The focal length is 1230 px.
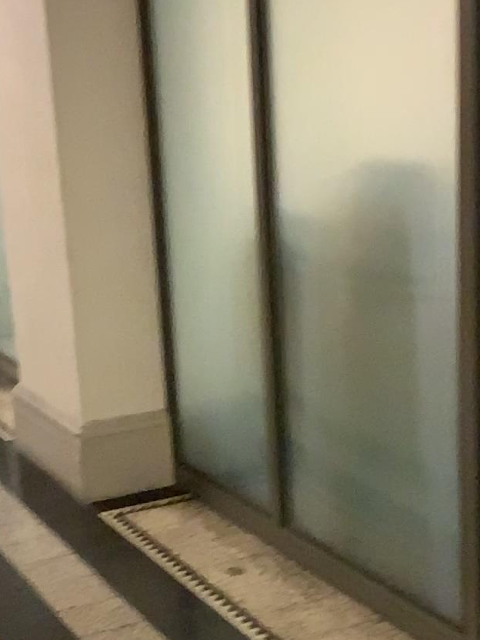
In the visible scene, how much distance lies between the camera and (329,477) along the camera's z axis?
3560 mm

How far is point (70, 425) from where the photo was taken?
4.48m

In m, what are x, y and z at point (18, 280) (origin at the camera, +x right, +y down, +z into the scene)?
(-0.83, -0.15, 4.58)

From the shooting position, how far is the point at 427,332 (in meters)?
2.97

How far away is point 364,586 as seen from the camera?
347 cm

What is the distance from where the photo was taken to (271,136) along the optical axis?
3578 millimetres

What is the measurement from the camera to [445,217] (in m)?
2.82

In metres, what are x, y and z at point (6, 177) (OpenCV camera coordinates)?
(-0.86, -0.52, 4.49)

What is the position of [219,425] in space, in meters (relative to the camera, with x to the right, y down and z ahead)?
(-0.07, 0.36, 4.22)

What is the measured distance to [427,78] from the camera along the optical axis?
9.38ft

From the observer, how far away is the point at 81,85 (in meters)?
4.28

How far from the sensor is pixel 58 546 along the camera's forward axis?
4006 millimetres
